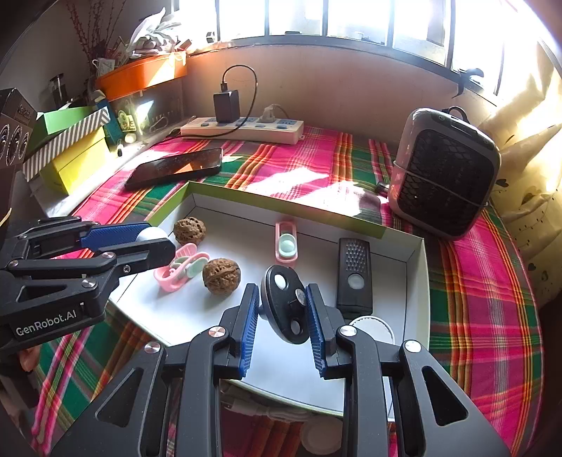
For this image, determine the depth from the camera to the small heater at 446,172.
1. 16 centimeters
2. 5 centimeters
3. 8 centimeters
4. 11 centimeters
1.
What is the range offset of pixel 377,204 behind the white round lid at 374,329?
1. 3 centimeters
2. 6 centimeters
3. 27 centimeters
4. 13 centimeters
4.
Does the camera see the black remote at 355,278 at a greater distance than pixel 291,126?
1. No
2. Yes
1.
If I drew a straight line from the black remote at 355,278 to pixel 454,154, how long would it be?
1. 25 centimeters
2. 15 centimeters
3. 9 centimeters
2.
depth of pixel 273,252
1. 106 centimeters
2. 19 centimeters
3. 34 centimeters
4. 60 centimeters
2.
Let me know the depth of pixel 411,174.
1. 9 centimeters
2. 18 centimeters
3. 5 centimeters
2.
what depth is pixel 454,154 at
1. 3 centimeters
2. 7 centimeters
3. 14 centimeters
3.
